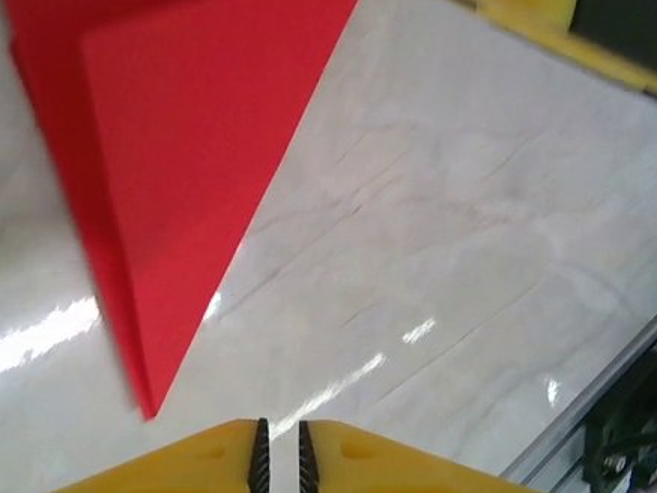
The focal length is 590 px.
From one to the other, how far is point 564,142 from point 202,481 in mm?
230

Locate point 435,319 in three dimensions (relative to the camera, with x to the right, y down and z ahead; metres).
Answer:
(0.039, 0.027, 0.223)

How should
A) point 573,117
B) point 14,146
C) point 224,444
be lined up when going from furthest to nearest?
point 573,117
point 14,146
point 224,444

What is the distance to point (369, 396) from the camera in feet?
0.681

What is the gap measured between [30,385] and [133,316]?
2.6 centimetres

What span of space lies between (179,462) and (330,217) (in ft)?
0.351

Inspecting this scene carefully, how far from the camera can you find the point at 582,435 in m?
0.357

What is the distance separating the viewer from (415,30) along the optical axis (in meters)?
0.177

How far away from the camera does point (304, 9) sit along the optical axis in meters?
0.147

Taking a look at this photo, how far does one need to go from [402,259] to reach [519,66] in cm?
8.6

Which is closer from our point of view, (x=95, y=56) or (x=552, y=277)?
(x=95, y=56)

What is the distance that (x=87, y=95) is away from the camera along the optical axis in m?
0.115

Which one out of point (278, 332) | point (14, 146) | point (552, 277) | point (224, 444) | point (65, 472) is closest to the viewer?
point (224, 444)

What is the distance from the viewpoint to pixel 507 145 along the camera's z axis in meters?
0.227

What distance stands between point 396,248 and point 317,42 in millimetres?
74

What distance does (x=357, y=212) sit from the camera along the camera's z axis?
180mm

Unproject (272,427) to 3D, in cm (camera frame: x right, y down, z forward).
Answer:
(-1.7, 5.4, 17.8)

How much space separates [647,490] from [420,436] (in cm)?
31.5

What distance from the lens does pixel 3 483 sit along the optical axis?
125 millimetres

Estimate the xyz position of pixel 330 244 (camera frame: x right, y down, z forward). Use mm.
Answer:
(0, -1, 175)

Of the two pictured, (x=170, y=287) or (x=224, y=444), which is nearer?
(x=224, y=444)

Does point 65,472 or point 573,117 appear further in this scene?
point 573,117

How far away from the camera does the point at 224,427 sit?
84mm
